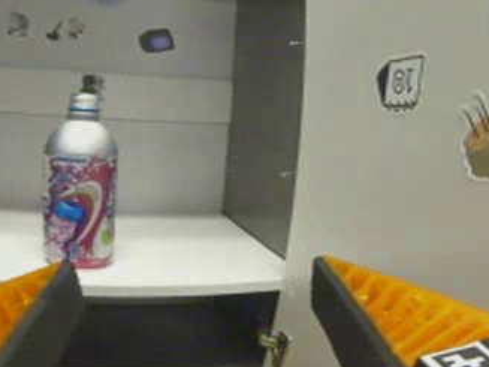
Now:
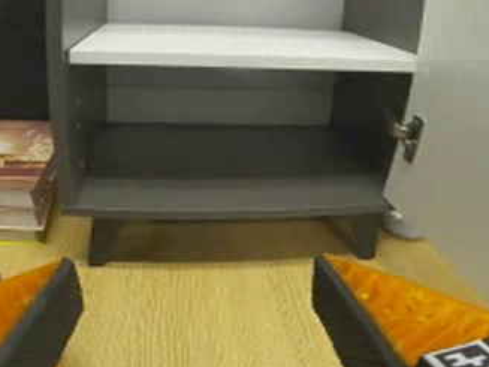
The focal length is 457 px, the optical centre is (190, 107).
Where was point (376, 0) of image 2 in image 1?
[255, 186]
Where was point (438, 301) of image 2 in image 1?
on the gripper
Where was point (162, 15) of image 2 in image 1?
[15, 200]
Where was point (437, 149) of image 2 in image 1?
out of view
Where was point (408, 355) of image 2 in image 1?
on the gripper
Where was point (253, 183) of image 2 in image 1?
out of view
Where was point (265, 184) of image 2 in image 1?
out of view
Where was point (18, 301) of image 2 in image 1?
on the gripper
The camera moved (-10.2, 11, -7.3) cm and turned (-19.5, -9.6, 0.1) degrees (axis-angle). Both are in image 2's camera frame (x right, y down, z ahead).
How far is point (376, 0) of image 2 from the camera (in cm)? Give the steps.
Match in image 1: (255, 186)
Lens distortion: too large to triangulate
Depth ≈ 60.2 cm
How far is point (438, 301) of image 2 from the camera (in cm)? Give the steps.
Match in image 1: it moves with the camera, so can't triangulate
Depth ≈ 10.0 cm
